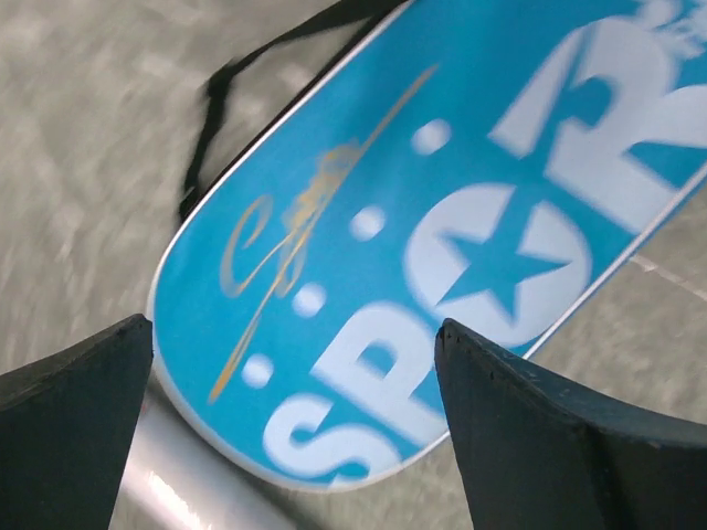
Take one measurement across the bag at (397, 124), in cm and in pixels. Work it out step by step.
Physical span ~ 24.2 cm
Edges: (300, 26), (579, 306)
Apparent span = sqrt((579 - 300)**2 + (306 - 26)**2) = 395 px
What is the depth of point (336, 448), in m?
0.351
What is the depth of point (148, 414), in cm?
41.5
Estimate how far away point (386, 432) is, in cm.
33.6
